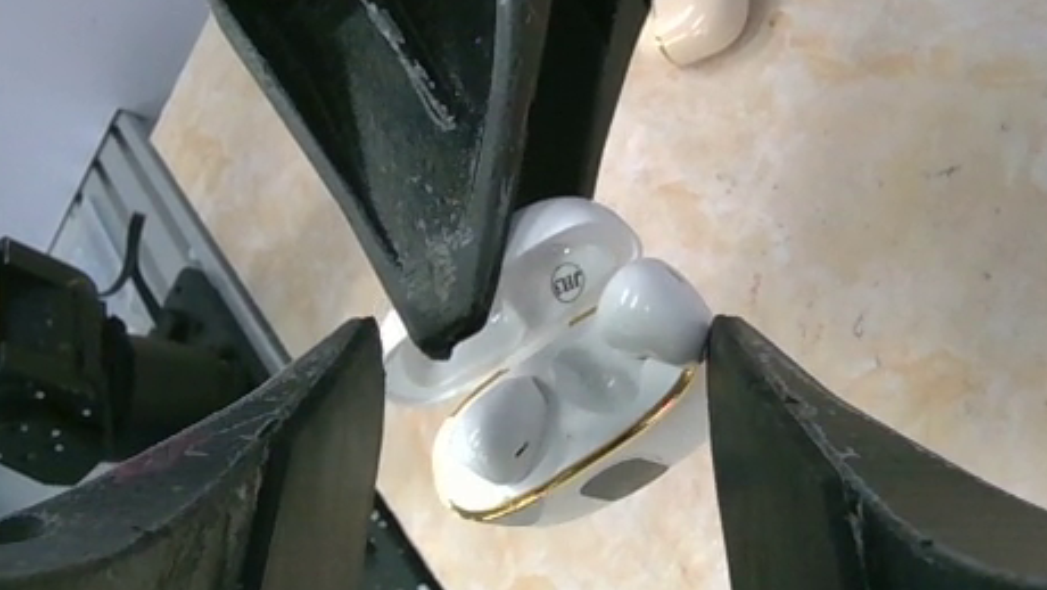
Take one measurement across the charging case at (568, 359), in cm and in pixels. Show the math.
True span ≈ 5.4 cm
Edges: (433, 461), (681, 276)
Span in the image = sqrt((681 - 433)^2 + (461 - 276)^2) = 309 px
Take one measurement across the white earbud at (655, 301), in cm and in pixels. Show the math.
True span ≈ 1.5 cm
Edges: (644, 356), (664, 265)
Span in the image = sqrt((664 - 644)^2 + (356 - 265)^2) = 93 px
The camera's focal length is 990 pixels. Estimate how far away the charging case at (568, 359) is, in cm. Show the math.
Distance from the camera = focal length * true span / span in the image = 990 * 5.4 / 309 = 17.3 cm
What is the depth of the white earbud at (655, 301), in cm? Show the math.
Distance from the camera = focal length * true span / span in the image = 990 * 1.5 / 93 = 16.0 cm
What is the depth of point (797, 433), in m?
0.10
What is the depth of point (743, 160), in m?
0.34
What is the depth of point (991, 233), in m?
0.28
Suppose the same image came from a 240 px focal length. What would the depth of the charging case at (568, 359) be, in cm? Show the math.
Distance from the camera = focal length * true span / span in the image = 240 * 5.4 / 309 = 4.2 cm
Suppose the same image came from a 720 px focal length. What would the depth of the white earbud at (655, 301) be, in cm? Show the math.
Distance from the camera = focal length * true span / span in the image = 720 * 1.5 / 93 = 11.6 cm
